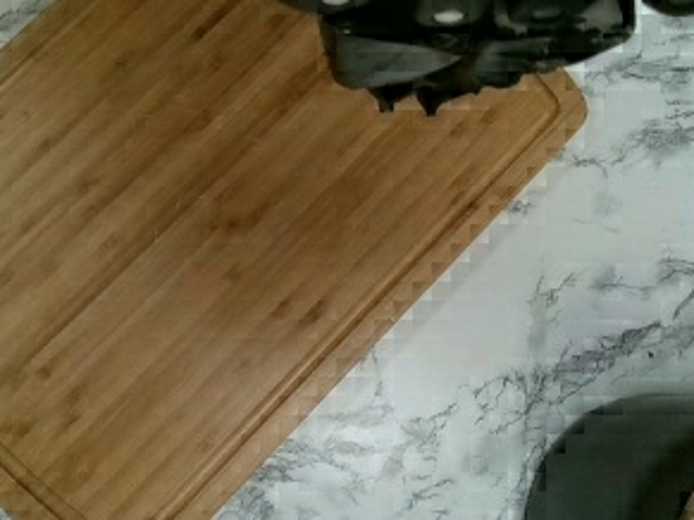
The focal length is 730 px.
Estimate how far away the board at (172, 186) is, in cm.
46.0
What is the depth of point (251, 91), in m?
0.46
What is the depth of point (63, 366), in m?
0.43
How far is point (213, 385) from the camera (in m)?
0.42
